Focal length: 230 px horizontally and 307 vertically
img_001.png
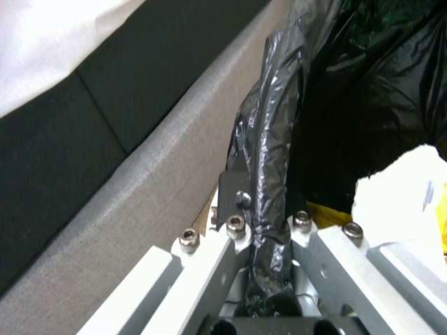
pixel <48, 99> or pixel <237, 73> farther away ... Pixel <237, 73>
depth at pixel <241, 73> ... 463mm
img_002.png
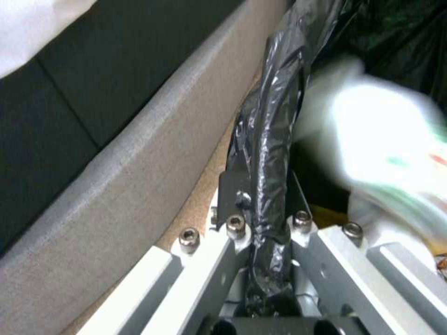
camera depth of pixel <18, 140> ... 249mm
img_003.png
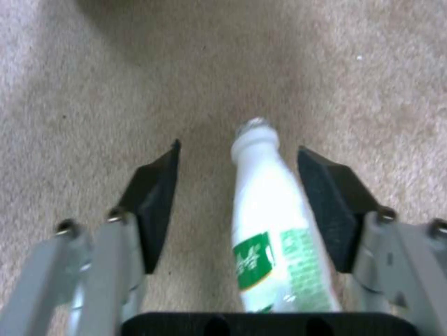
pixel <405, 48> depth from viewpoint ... 208mm
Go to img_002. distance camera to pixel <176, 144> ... 407mm
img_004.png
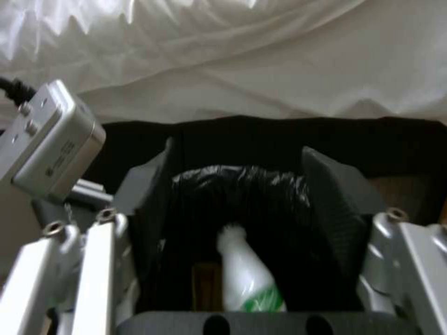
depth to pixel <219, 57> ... 375mm
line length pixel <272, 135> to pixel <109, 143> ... 328mm
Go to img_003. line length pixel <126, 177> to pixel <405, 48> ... 264mm
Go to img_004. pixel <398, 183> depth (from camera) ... 542mm
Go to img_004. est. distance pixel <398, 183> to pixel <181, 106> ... 527mm
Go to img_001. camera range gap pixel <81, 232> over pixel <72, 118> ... 44mm
